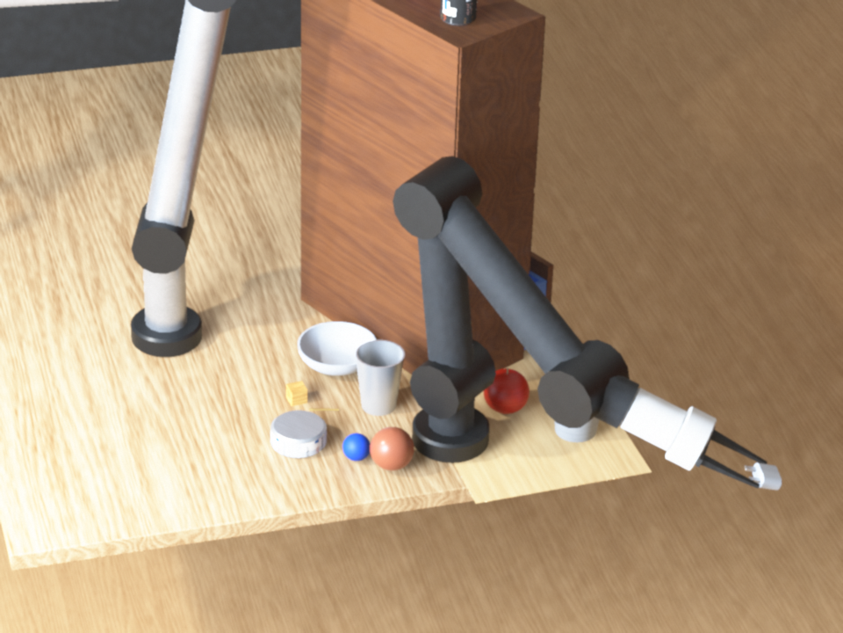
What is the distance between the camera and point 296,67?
488.6 centimetres

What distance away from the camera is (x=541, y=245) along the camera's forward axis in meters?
5.716

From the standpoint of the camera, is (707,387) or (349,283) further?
(707,387)

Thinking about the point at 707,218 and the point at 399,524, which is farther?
the point at 707,218

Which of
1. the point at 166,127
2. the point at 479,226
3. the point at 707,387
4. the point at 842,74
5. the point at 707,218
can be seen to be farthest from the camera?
the point at 842,74

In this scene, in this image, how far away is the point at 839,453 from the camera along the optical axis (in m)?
5.090

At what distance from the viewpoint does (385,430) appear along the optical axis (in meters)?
3.797

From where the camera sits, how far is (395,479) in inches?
149.70

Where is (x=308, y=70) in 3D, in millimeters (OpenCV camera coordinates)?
(-177, -385, 3950)

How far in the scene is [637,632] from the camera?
4.614 metres

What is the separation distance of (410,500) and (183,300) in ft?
1.777

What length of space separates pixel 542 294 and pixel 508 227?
0.342 m

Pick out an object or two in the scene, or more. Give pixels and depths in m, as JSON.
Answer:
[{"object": "ball", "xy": [392, 448], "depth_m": 3.778}]

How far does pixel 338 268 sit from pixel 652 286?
1637mm

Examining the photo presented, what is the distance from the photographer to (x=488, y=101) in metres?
3.735

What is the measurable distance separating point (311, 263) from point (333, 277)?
0.185ft

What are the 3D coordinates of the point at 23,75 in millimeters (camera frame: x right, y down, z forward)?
(-763, -462, 4826)

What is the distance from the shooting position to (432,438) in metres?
3.832
